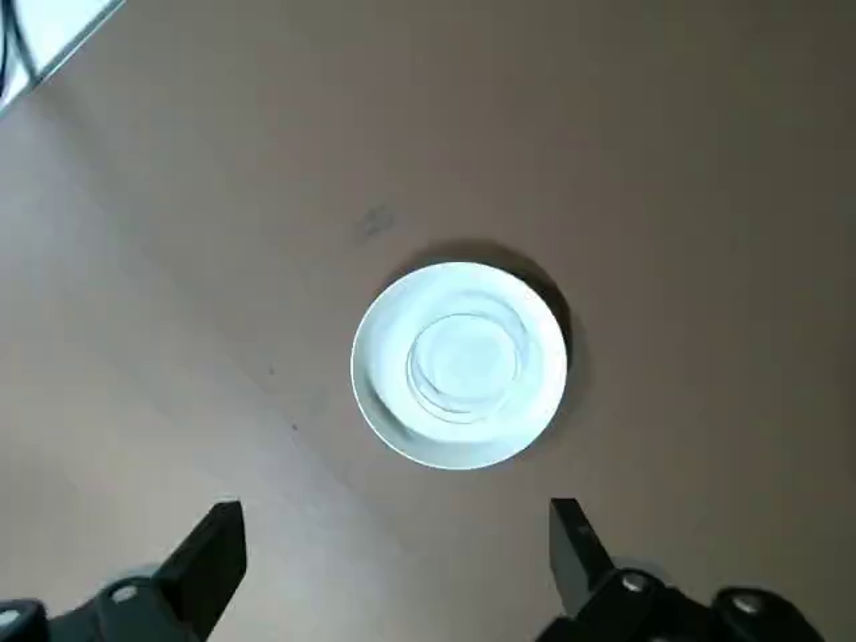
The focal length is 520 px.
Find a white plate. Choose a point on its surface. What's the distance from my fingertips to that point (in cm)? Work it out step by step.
Where the fingertips would meet: pixel (401, 504), depth ~ 15.6 cm
White plate: pixel (459, 360), depth ~ 45.6 cm
Forward = object depth - fingertip depth = 45.6 - 15.6 = 30.0 cm
Right of the fingertips ~ 3.5 cm
Down from the fingertips ~ -2.2 cm
Straight-line distance = sqrt(forward**2 + right**2 + down**2) = sqrt(30.0**2 + 3.5**2 + (-2.2)**2) = 30.3 cm
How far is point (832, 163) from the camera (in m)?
0.41
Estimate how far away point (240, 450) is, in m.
0.48
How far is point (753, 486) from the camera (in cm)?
47.4
